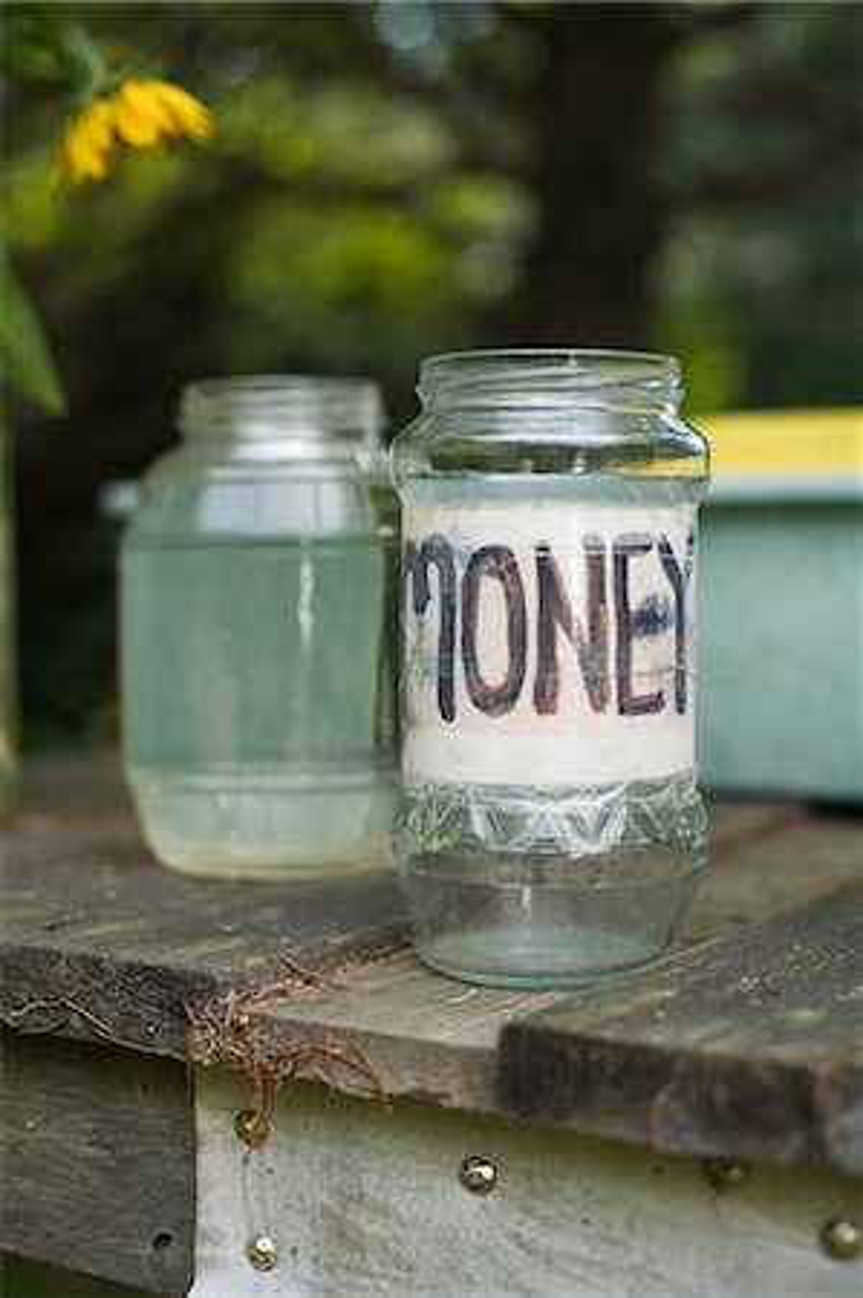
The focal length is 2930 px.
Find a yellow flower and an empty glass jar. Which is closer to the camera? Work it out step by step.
Yellow flower: pixel (128, 125), depth: about 97.4 cm
Empty glass jar: pixel (549, 667), depth: about 77.6 cm
Compare the depths: 77.6 < 97.4
Closer: empty glass jar
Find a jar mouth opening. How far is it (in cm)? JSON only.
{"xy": [549, 379], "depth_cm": 80.7}
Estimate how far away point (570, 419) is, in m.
0.806
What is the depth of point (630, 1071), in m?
0.696
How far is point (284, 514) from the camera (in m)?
0.961
